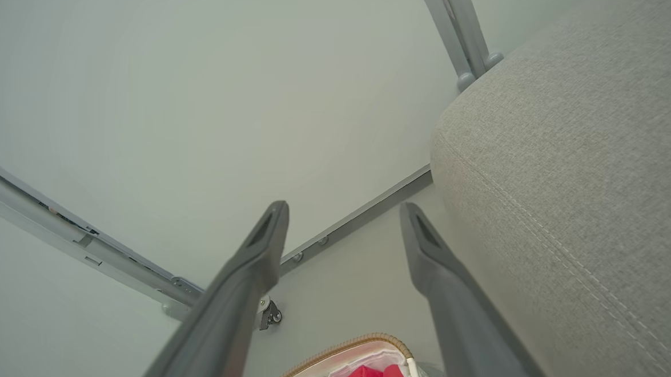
So how far away from us is the point at (x=279, y=347) in this picture? Round it. Tell me briefly.
Answer:
I'd say 74cm.
How far off is the point at (x=355, y=105) from whoever took this picture? Round it. Tell me briefly.
Answer:
64cm or so.
How far is the point at (x=279, y=347) away from the point at (x=543, y=119)? Round it. Tell me briefly.
Answer:
Best guess: 76cm.
distance from camera to the point at (x=135, y=319)? Round it. Tell me briefly.
Answer:
I'd estimate 65cm.
How far off is the point at (x=94, y=270) from whoever took this picture? Round it. Tell me briefly.
Answer:
Estimated at 63cm.
Is distance camera to the point at (x=543, y=119) smaller than 20cm?
Answer:
Nope
Straight-line distance, the point at (x=442, y=93) to the point at (x=380, y=89)? Round it. Tell me briefly.
Answer:
About 15cm apart.
Estimate how far the point at (x=135, y=319) lies from the point at (x=355, y=105) in the physical scene. Round it. Tell me briefly.
Answer:
approx 73cm
